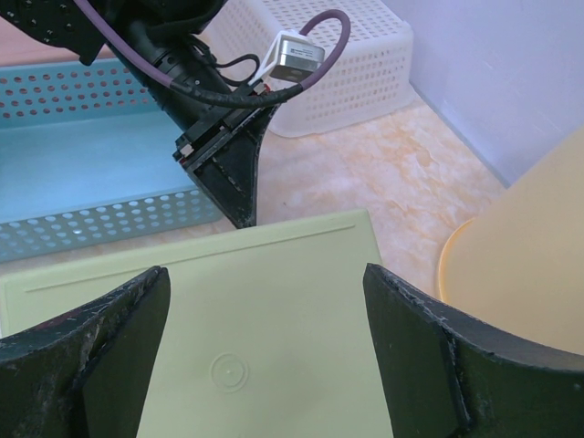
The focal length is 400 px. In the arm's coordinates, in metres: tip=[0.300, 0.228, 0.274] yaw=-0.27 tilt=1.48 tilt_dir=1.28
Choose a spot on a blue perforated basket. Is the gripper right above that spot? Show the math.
Blue perforated basket: at (44, 173)
Spot straight below the gripper: (233, 383)
Error right in the picture ≈ -0.234 m
Error up in the picture ≈ 0.245 m
Picture right, in the arm's axes = (cos(yaw), sin(yaw)) = (cos(-0.27), sin(-0.27)) = (0.964, -0.267)
Picture up, in the arm's axes = (-sin(yaw), cos(yaw)) = (0.267, 0.964)
Move = error right · picture right + error up · picture up = -0.234 · (0.964, -0.267) + 0.245 · (0.267, 0.964) = (-0.160, 0.299) m
New position = tip + move = (0.300, 0.228) + (-0.160, 0.299) = (0.140, 0.527) m
Distance to move = √((-0.160)² + 0.299²) = 0.339 m
Lined up (within 0.02 m)? 0.339 ≥ 0.02, so no
